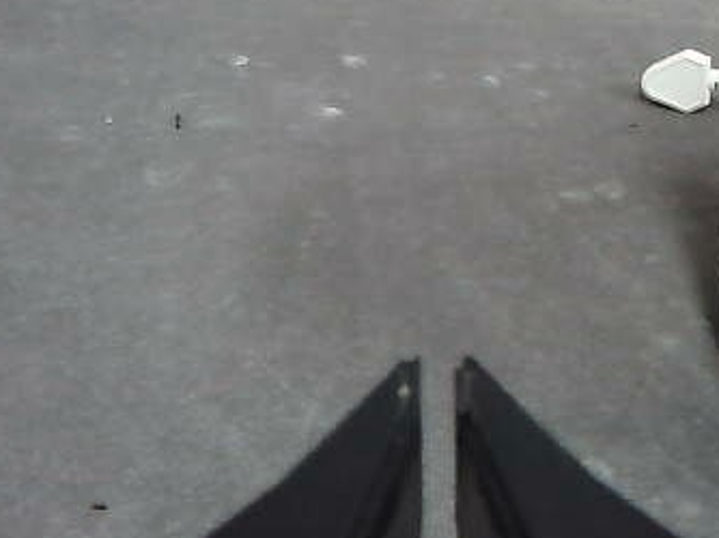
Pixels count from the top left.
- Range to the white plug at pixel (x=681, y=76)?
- About 0.514m from the camera.
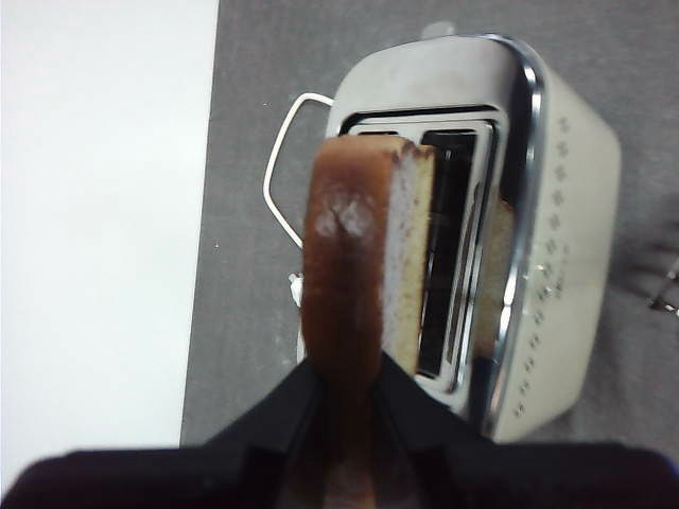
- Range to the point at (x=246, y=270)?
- About 0.690m from the camera.
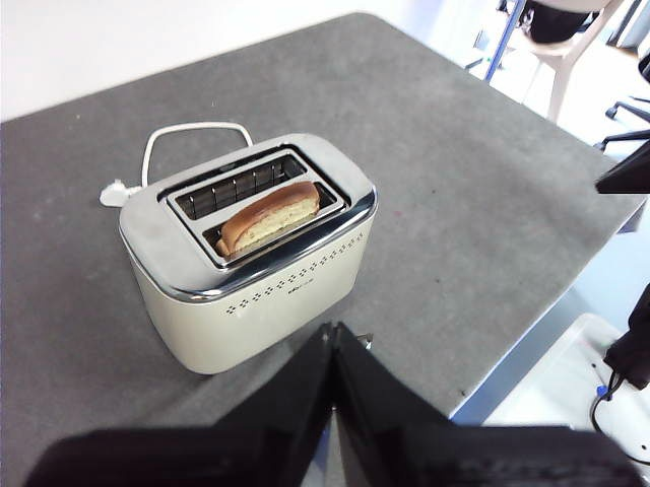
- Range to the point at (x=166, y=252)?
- About 0.408m from the camera.
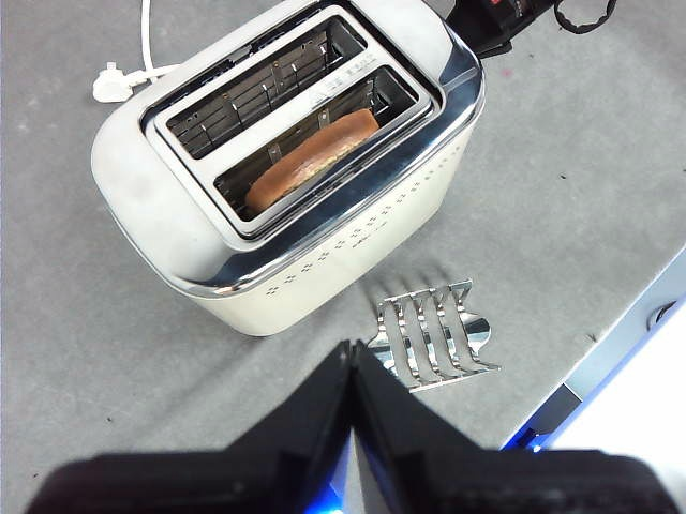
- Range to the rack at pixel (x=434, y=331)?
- About 0.446m from the camera.
